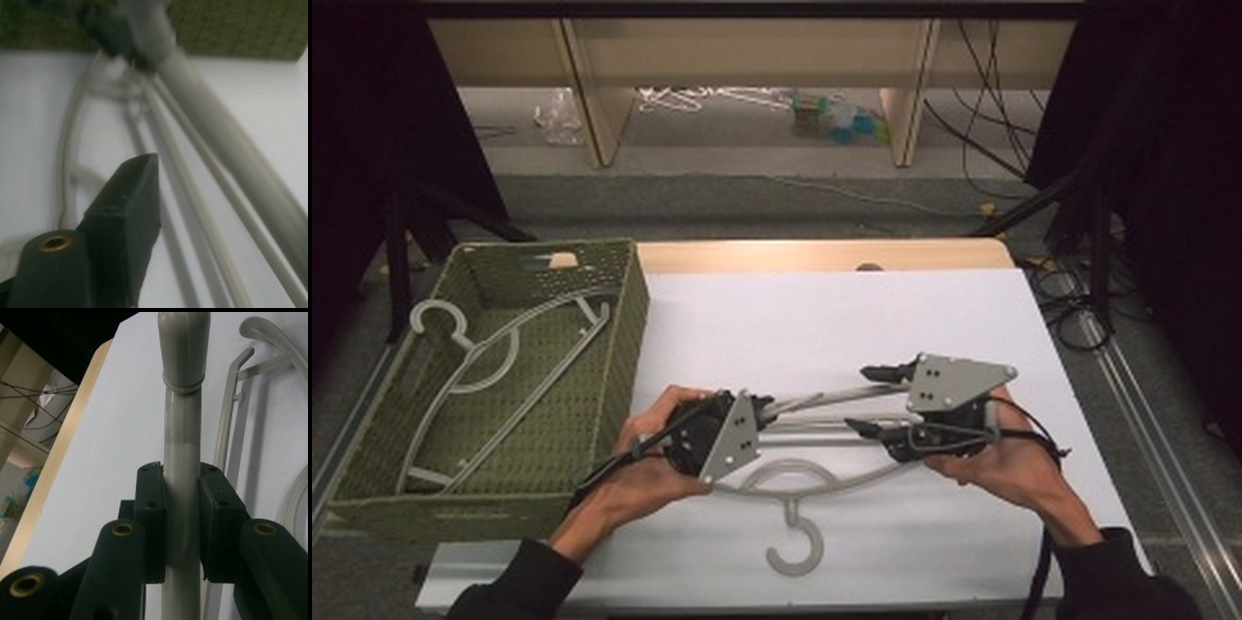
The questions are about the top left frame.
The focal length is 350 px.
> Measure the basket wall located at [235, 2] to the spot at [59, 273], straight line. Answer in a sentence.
As the crow flies, the basket wall located at [235, 2] to the spot at [59, 273] is 37.9 centimeters.
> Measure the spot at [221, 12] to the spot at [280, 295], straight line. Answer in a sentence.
As the crow flies, the spot at [221, 12] to the spot at [280, 295] is 29.7 centimeters.
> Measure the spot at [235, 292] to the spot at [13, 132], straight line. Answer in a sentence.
As the crow flies, the spot at [235, 292] to the spot at [13, 132] is 21.0 centimeters.
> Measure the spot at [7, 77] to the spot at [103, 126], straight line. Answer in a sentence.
As the crow flies, the spot at [7, 77] to the spot at [103, 126] is 9.8 centimeters.
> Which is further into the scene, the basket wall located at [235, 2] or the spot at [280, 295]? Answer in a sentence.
Of the basket wall located at [235, 2] and the spot at [280, 295], the more distant from the viewpoint is the basket wall located at [235, 2].
